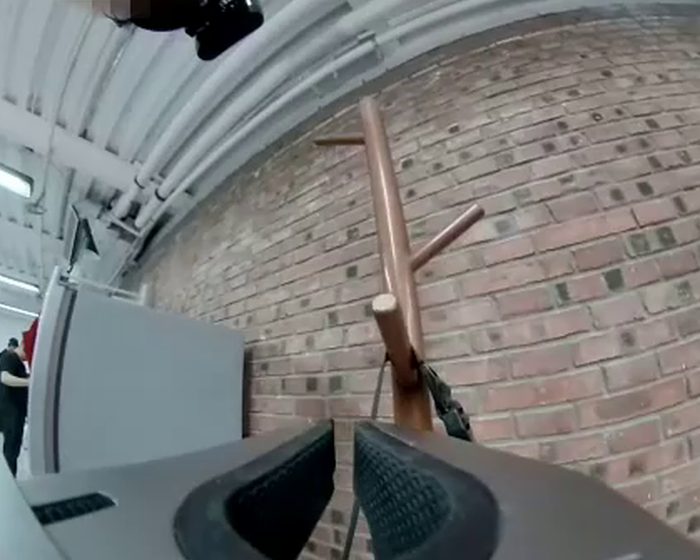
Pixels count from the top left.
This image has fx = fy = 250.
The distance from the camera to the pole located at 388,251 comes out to 25.0 cm.
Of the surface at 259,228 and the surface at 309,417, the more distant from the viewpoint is the surface at 259,228.
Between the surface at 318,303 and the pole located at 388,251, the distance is 49.9 cm.
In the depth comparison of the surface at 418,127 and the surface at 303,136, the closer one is the surface at 418,127.
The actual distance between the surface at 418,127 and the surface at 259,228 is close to 72.0 cm.
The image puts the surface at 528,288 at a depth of 45.8 cm.
